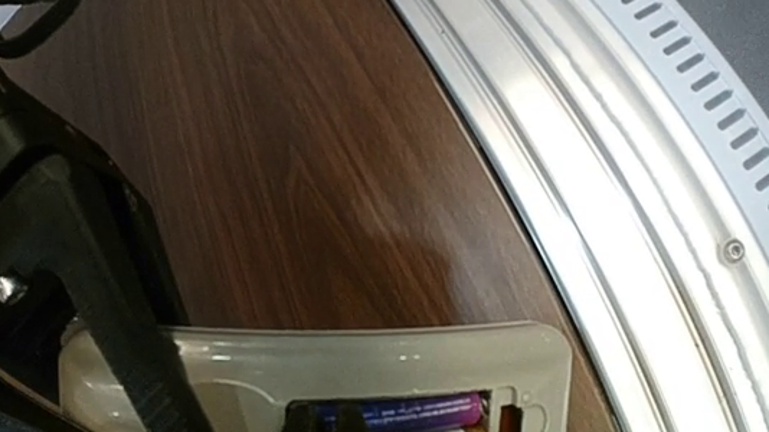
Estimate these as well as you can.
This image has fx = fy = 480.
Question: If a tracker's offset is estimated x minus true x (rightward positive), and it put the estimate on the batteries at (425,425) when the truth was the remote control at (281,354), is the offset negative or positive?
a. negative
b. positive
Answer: b.

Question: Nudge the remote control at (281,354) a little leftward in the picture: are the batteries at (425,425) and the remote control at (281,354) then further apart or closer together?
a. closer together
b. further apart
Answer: b.

